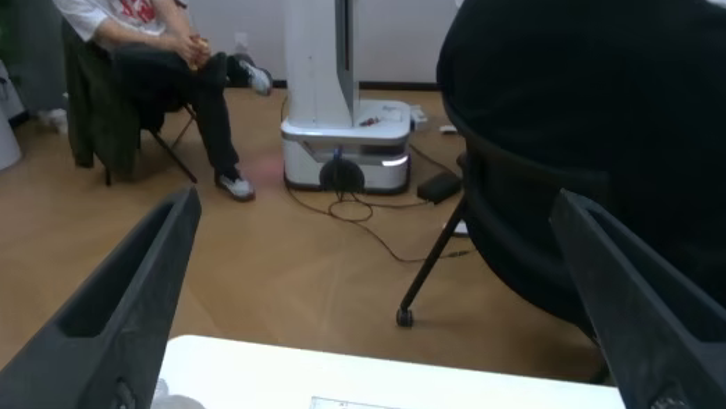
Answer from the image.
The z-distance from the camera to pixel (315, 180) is 204.9 cm.
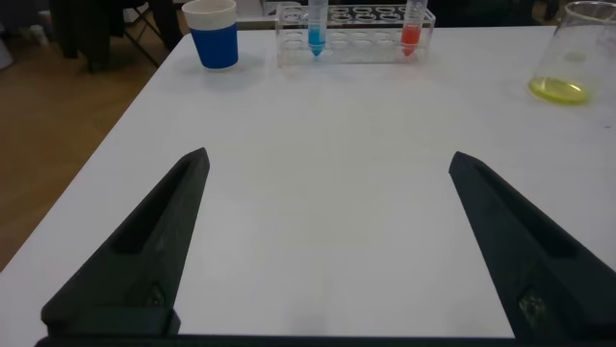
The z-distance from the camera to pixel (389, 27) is 51.8 cm.
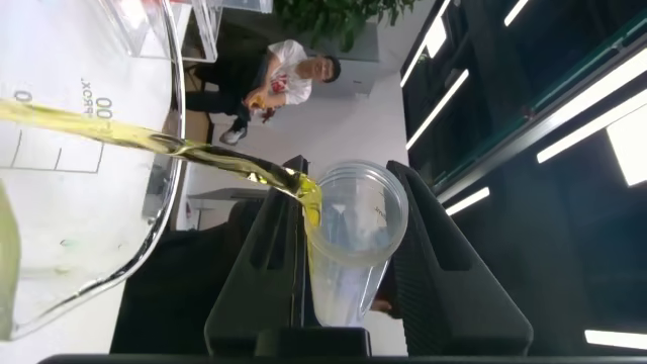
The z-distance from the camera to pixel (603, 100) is 279.9 cm.
